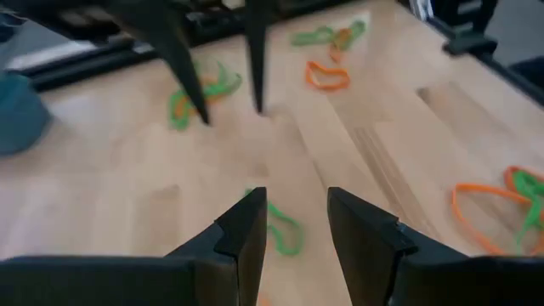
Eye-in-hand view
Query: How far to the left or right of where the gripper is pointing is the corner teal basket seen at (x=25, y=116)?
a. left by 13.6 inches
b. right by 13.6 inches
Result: a.
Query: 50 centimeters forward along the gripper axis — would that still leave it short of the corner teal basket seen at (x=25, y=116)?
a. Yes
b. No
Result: b.
